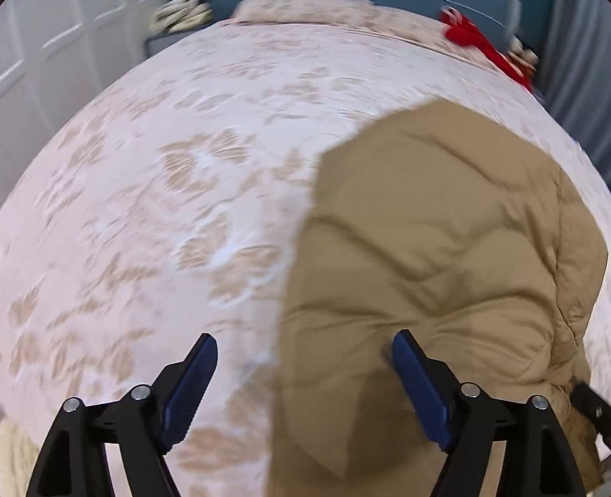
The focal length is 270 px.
How far is the tan puffer jacket at (435, 245) from where the picture was taken? Report lengths in cm.
=> 13.2
Camera-to-spot at pixel (387, 325) range? Report lengths in cm.
=> 12.4
How far does the camera sit from the spot at pixel (191, 136)? Report lengths in cm.
=> 34.6
Report the point-to-point distance between the spot at pixel (365, 120) and the tan puffer jacket at (435, 245). Report lengths in cm.
=> 32.4
The spot at pixel (405, 359) — depth? Report lengths in cm.
=> 9.5
Give me the depth of the spot at pixel (365, 120). Report lengths in cm.
=> 38.6
